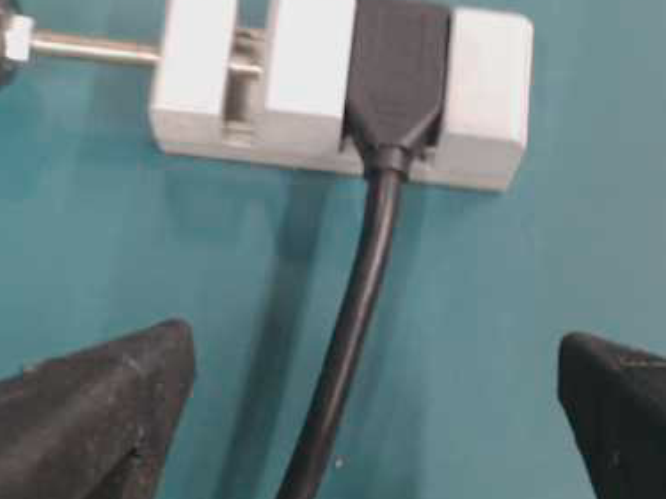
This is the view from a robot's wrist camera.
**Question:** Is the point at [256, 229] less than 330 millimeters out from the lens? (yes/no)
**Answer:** Yes.

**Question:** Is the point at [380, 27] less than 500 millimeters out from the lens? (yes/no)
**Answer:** Yes.

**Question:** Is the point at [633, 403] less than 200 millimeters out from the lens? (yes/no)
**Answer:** Yes.

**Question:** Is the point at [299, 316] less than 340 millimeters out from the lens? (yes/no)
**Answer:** Yes.

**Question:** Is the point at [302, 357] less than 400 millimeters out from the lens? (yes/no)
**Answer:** Yes.

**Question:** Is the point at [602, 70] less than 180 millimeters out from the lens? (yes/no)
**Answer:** No.

